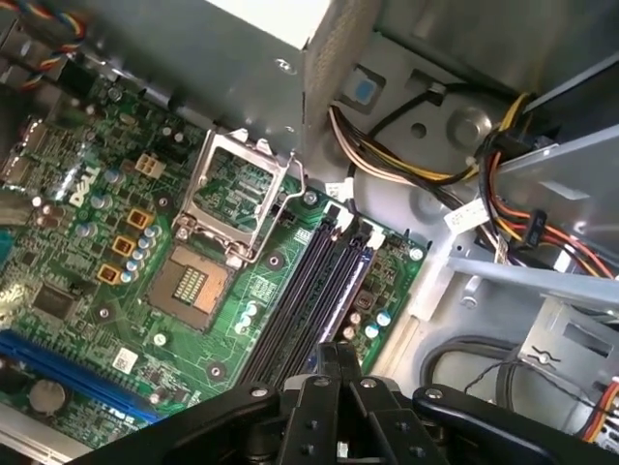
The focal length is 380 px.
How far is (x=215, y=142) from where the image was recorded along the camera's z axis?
20.5 centimetres

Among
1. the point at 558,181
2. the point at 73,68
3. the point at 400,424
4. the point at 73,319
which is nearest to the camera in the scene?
the point at 400,424

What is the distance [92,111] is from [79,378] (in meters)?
0.152

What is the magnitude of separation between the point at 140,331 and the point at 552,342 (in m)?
0.225

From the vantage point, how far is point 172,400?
22.7cm

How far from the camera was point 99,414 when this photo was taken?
0.738ft

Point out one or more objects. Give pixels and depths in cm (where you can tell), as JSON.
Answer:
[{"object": "ram", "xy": [345, 285]}, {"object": "open CPU socket", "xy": [226, 208], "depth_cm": 22.7}]

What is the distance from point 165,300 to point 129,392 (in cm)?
5.9

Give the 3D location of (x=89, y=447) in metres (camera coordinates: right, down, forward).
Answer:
(-0.131, 0.125, 0.225)

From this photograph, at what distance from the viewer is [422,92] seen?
0.788ft

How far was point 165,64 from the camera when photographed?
0.535ft

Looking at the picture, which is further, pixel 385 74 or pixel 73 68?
pixel 385 74

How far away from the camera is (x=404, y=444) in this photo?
0.259ft

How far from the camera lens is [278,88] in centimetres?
12.0

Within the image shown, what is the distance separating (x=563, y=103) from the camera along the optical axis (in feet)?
0.547

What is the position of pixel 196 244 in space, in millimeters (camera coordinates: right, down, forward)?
(-67, 4, 225)

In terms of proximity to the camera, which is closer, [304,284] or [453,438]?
[453,438]

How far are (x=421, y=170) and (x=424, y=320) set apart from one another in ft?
0.312
